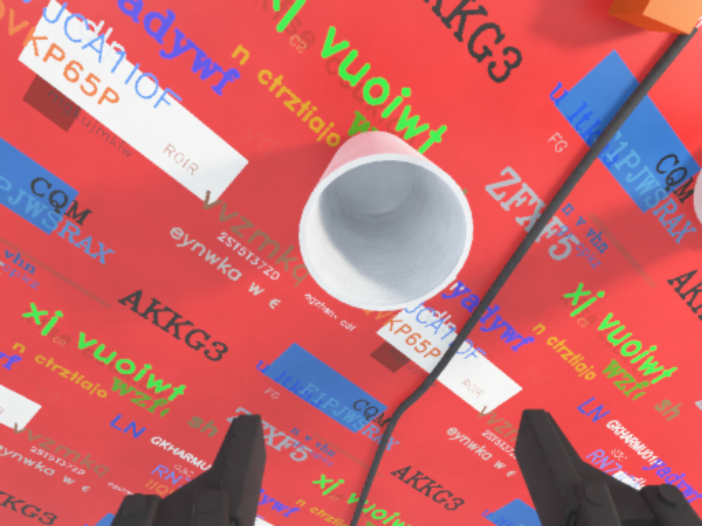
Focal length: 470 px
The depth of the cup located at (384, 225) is 30.2 centimetres.
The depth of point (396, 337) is 36.9 centimetres.
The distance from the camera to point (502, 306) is 35.6 centimetres.
